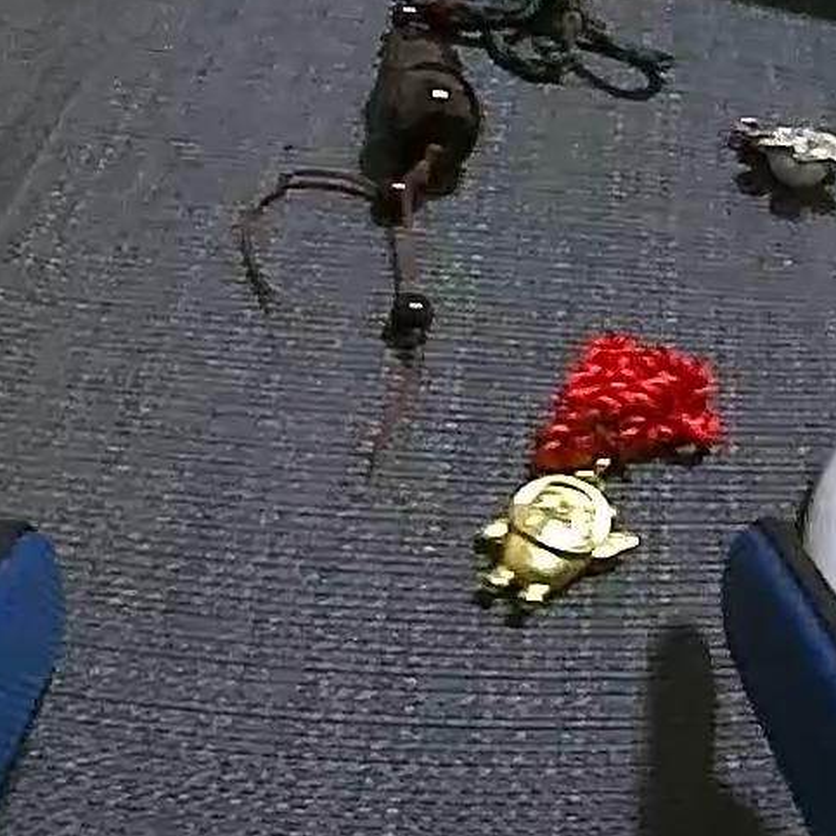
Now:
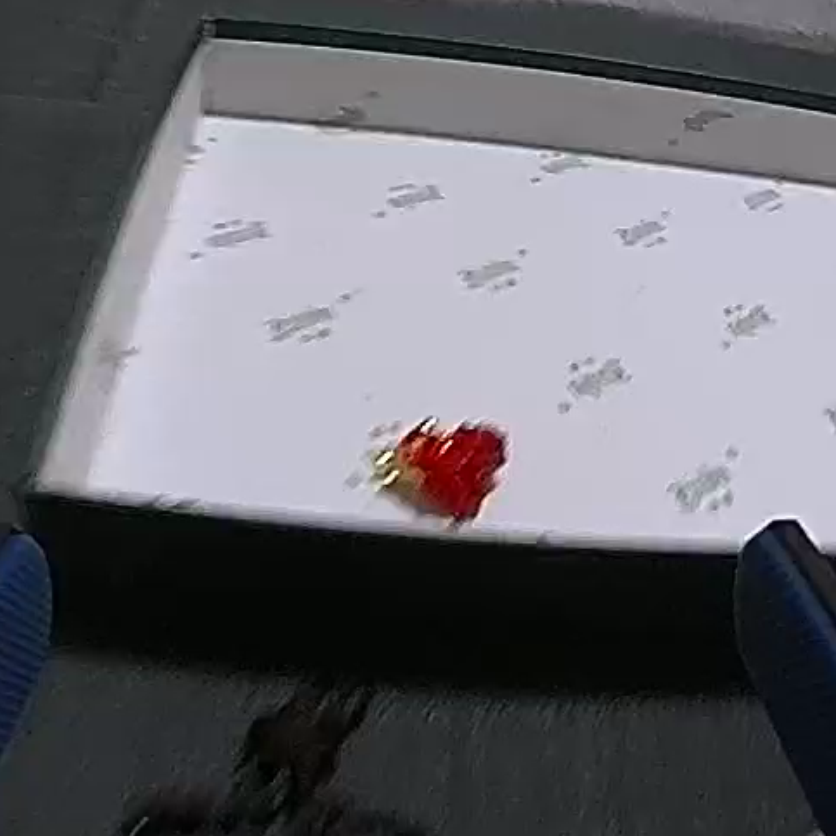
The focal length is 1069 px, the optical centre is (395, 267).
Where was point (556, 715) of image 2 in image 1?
[761, 12]
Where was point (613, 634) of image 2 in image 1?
out of view
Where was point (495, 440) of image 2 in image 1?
out of view
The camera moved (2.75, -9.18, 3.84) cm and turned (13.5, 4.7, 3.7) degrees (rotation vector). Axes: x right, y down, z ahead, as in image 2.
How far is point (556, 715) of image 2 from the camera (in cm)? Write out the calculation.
In image 1: (761, 12)
Lens distortion: too large to triangulate
Estimated depth ≈ 18.9 cm
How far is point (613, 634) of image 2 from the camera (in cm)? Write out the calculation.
In image 1: out of view, so can't triangulate
Estimated depth ≈ 19.6 cm
